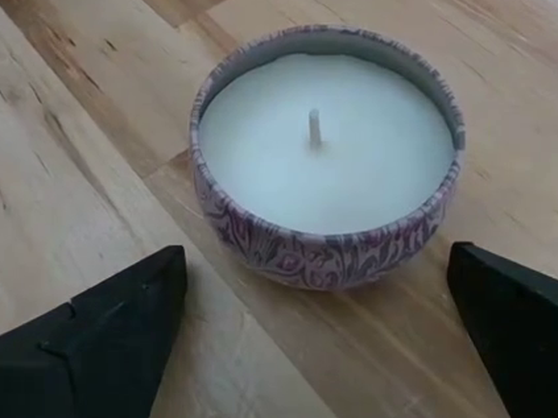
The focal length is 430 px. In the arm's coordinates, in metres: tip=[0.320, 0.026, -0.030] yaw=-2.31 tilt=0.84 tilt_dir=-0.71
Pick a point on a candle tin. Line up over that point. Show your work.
Candle tin: pixel (325, 156)
Going straight down, the gripper lands at: (325, 261)
Offset right in the picture ≈ -0.002 m
Offset up in the picture ≈ 0.012 m
Picture right, in the arm's axes = (cos(yaw), sin(yaw)) = (cos(-2.31), sin(-2.31)) = (-0.674, -0.739)
Picture up, in the arm's axes = (-sin(yaw), cos(yaw)) = (0.739, -0.674)
Move = offset right × picture right + offset up × picture up = -0.002 × (-0.674, -0.739) + 0.012 × (0.739, -0.674) = (0.010, -0.007) m
Goal = tip + move = (0.320, 0.026) + (0.010, -0.007) = (0.330, 0.019) m
Length of the move = √(0.010² + (-0.007)²) = 0.012 m
Already lined up (within 0.02 m)? 0.012 < 0.02, so yes
